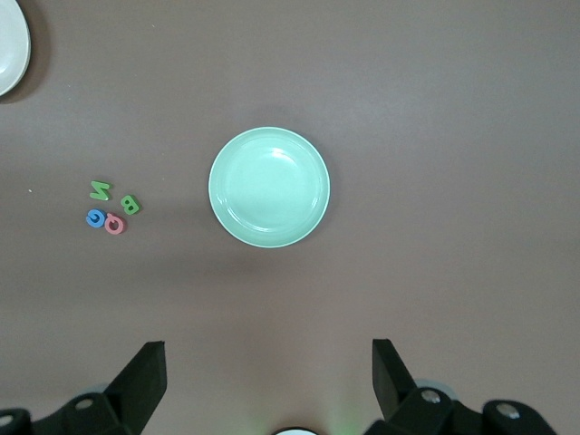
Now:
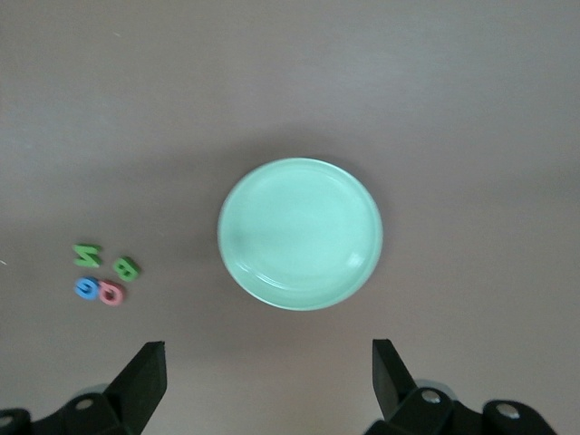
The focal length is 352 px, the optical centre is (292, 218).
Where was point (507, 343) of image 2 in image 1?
[422, 292]
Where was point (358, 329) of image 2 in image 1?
[308, 271]
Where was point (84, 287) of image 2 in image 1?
[94, 217]
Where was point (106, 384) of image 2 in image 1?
[97, 305]
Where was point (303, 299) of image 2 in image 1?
[267, 239]
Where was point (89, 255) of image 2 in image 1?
[103, 190]
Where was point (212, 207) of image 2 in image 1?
[205, 161]
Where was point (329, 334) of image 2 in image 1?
[285, 274]
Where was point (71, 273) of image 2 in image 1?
[85, 204]
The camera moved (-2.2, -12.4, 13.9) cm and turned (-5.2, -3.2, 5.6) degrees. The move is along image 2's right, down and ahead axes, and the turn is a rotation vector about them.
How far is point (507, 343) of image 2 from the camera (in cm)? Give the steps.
Match in image 1: (422, 292)
Lens distortion: small
Corrected for the turn = (422, 292) rotated by (5.2, 3.2, -5.6) degrees = (448, 246)
Shift in y = 246 - 343 = -97 px
Pixels from centre = 246 - 218 = 28 px
Depth = (focal length * move down - pixels from centre * move ahead) / shift = (352 * (-12.4) - 28 * 13.9) / (-97) = (-4364.8 - 389.2) / (-97) = -4754 / (-97) = 49.0 cm
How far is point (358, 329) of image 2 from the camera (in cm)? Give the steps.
Match in image 1: (308, 271)
Lens distortion: small
Corrected for the turn = (308, 271) rotated by (5.2, 3.2, -5.6) degrees = (331, 236)
Shift in y = 236 - 329 = -93 px
Pixels from centre = 236 - 218 = 18 px
Depth = (focal length * move down - pixels from centre * move ahead) / shift = (352 * (-12.4) - 18 * 13.9) / (-93) = (-4364.8 - 250.2) / (-93) = -4615 / (-93) = 49.6 cm
